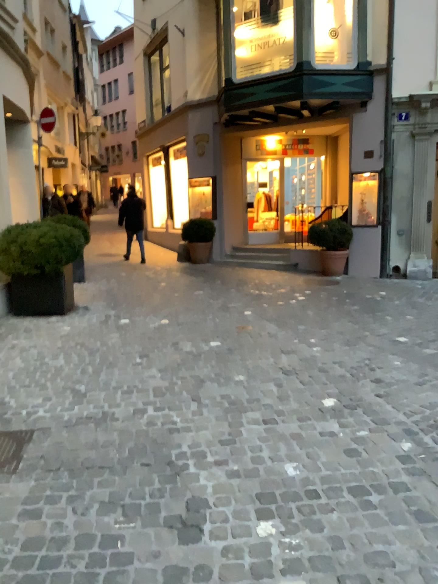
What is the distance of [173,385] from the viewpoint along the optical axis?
141 inches

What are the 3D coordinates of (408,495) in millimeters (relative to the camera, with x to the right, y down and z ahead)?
(862, 948, 2203)

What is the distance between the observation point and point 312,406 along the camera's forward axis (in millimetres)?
3201

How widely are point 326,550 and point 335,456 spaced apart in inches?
28.3

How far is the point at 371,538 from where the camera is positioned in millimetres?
1925

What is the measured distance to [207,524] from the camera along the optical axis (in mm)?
2021

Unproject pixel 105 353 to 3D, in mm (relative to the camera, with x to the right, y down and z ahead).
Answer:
(-996, 599, 4285)

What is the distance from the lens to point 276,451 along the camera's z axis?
2.61 metres

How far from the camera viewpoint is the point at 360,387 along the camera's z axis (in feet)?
11.5

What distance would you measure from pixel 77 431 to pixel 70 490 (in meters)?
0.62

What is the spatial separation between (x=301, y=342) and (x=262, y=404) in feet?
4.97

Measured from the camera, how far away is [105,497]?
2.20 m

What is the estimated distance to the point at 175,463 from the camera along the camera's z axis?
2498mm

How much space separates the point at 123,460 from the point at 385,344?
9.56ft

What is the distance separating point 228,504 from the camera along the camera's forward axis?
2156 millimetres

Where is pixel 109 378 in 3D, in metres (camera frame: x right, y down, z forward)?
(-0.82, 0.71, 3.69)
